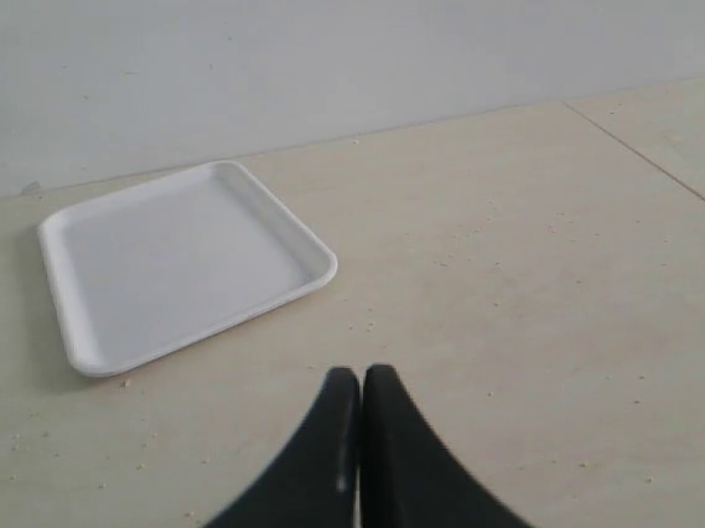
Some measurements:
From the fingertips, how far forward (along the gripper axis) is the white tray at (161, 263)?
Approximately 14.6 in
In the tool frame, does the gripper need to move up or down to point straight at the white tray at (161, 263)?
Down
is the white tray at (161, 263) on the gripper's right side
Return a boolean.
False
